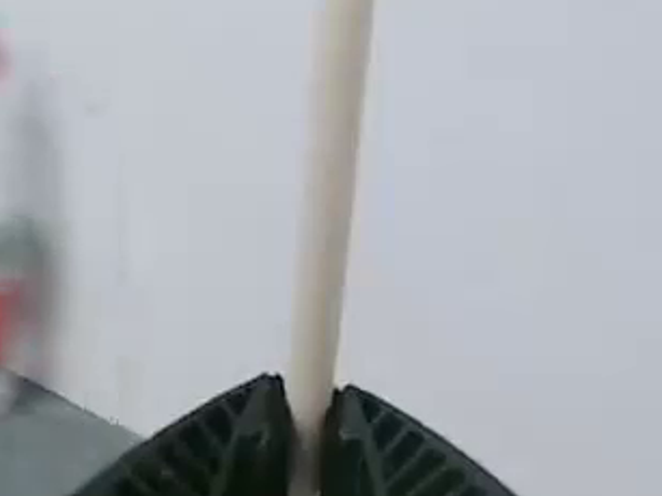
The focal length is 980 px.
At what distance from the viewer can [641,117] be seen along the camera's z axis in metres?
0.463

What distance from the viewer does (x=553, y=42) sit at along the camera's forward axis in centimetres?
47.2

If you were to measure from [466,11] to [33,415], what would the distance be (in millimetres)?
376

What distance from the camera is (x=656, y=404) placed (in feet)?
1.637

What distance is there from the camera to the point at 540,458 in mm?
536

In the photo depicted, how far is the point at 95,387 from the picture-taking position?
676 mm

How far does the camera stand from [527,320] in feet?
1.694

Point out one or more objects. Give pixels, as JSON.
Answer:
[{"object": "chopstick", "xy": [341, 89]}]

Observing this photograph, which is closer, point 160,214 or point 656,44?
point 656,44

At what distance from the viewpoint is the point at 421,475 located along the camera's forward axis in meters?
0.111

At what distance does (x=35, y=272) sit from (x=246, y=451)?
1.912 feet

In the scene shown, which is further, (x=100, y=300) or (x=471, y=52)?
(x=100, y=300)

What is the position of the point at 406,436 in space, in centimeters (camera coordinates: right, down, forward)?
(0.9, 2.3, 11.8)

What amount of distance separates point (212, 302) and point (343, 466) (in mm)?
497

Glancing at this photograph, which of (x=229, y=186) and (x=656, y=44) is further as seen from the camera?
(x=229, y=186)

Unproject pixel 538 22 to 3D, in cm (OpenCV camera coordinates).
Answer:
(10.1, -11.0, 47.2)

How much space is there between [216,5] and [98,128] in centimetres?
11.9

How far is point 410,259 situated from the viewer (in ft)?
1.763
